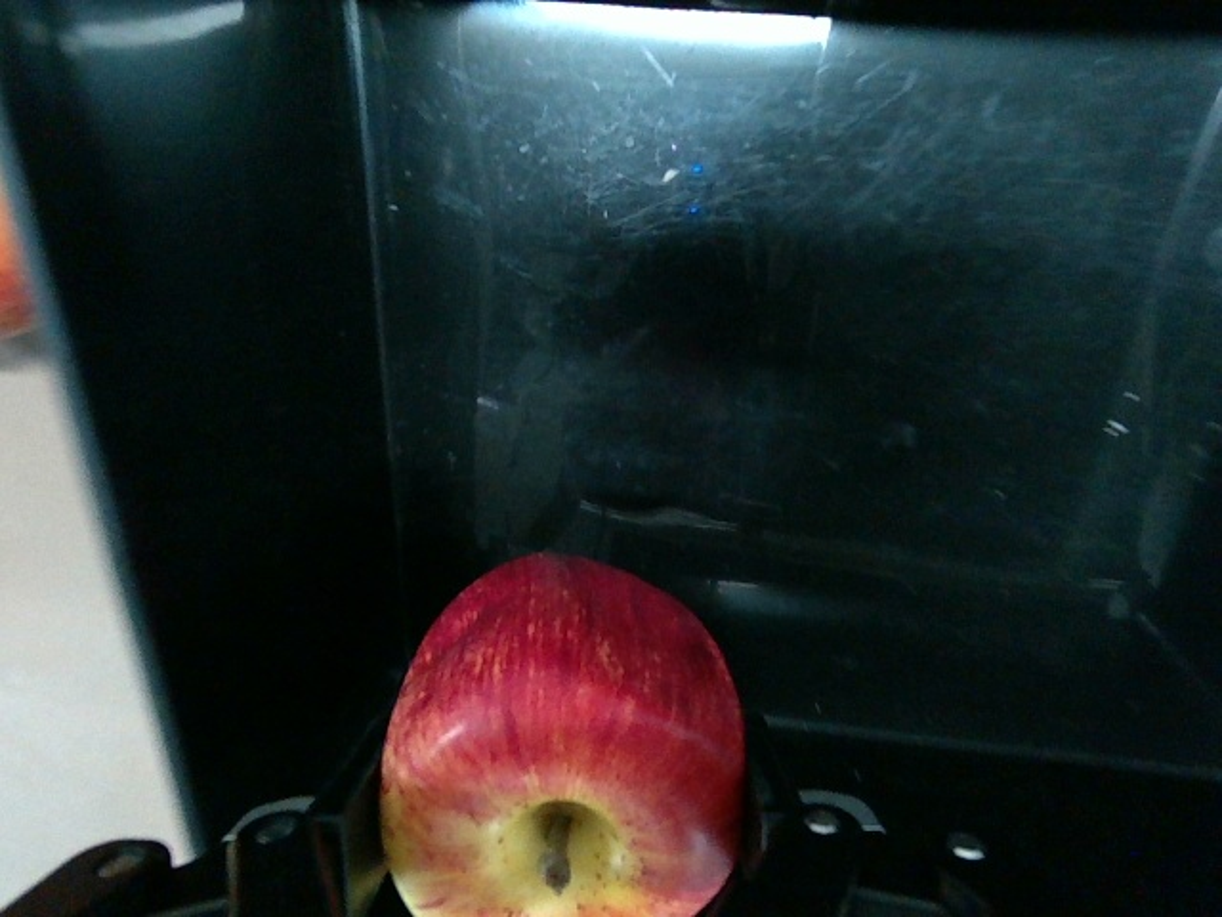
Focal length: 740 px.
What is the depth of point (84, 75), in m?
0.11
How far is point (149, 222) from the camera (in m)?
0.13
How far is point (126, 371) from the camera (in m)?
0.12
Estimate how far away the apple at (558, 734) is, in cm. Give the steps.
Real span ~ 6.4 cm
Edges: (386, 734), (743, 734)
Span in the image = 743 - 386 = 357 px
Depth = focal length * real span / span in the image = 740 * 6.4 / 357 = 13.3 cm
